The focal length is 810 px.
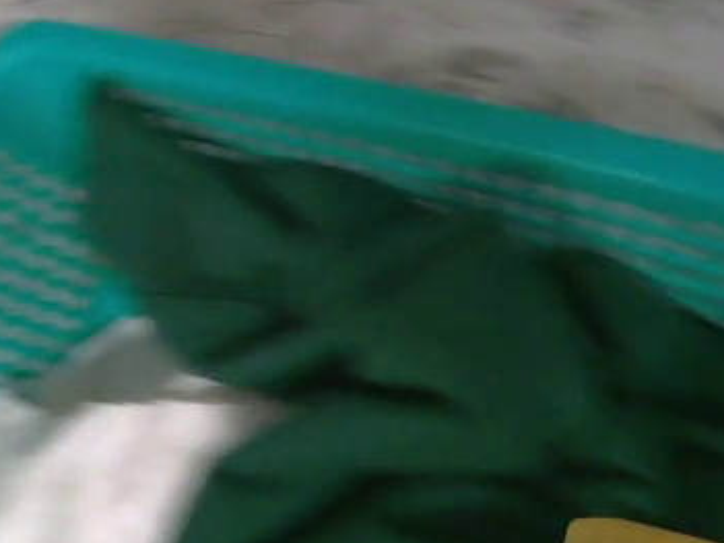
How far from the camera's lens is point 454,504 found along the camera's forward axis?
0.22m

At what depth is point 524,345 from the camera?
0.23m

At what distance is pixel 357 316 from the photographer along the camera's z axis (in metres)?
0.24

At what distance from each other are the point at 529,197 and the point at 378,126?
0.05 metres

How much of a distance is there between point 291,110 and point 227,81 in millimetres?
25

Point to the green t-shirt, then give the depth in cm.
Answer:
(463, 442), 22.6 cm

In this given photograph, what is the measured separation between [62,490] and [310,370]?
104 mm

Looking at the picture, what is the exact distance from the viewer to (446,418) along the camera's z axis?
226mm

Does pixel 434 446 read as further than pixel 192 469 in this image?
No

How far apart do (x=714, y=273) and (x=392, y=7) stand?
191mm

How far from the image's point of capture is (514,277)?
24.1cm

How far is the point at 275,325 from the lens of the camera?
25.9 centimetres

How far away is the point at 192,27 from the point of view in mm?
394

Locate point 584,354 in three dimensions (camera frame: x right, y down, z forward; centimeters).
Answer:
(6.3, 2.3, 23.9)

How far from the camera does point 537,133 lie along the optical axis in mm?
233

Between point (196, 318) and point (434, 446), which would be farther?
point (196, 318)

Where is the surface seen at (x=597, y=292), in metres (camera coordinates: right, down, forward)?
(0.072, 0.006, 0.259)

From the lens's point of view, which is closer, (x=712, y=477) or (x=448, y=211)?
(x=712, y=477)
